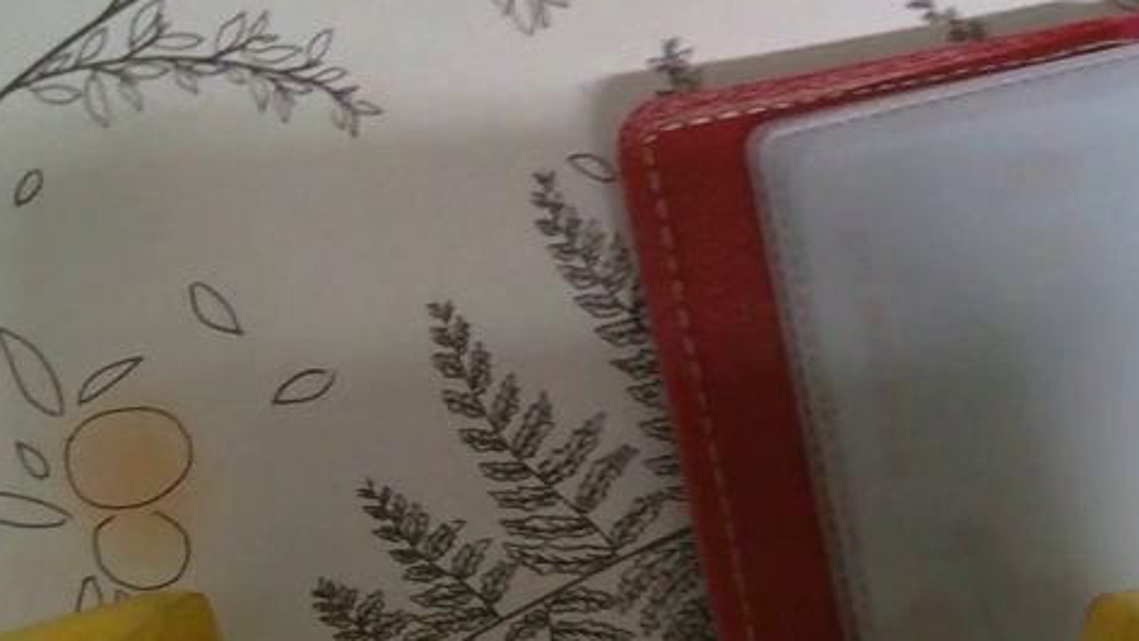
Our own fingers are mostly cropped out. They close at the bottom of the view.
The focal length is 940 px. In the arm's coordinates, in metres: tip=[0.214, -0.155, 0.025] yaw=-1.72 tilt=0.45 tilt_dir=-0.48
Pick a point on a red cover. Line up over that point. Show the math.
Red cover: pixel (704, 271)
Going straight down, the gripper lands at: (666, 584)
Gap right in the image ~ 0.005 m
Gap up in the image ~ 0.036 m
Image right, in the arm's axes = (cos(yaw), sin(yaw)) = (cos(-1.72), sin(-1.72)) = (-0.149, -0.989)
Image up, in the arm's axes = (-sin(yaw), cos(yaw)) = (0.989, -0.149)
Move = gap right * image right + gap up * image up = 0.005 * (-0.149, -0.989) + 0.036 * (0.989, -0.149) = (0.035, -0.010) m
Target = tip + move = (0.214, -0.155) + (0.035, -0.010) = (0.249, -0.165) m
Length of the move = sqrt(0.035**2 + (-0.010)**2) = 0.036 m
Lined up before moving (within 0.02 m)? 0.036 >= 0.02, so no
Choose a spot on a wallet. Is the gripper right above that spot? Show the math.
Wallet: pixel (1036, 321)
Going straight down, the gripper lands at: (666, 584)
Gap right in the image ~ 0.044 m
Gap up in the image ~ 0.029 m
Image right, in the arm's axes = (cos(yaw), sin(yaw)) = (cos(-1.72), sin(-1.72)) = (-0.149, -0.989)
Image up, in the arm's axes = (-sin(yaw), cos(yaw)) = (0.989, -0.149)
Move = gap right * image right + gap up * image up = 0.044 * (-0.149, -0.989) + 0.029 * (0.989, -0.149) = (0.022, -0.048) m
Target = tip + move = (0.214, -0.155) + (0.022, -0.048) = (0.236, -0.203) m
Length of the move = sqrt(0.022**2 + (-0.048)**2) = 0.053 m
Lined up (within 0.02 m)? 0.053 >= 0.02, so no
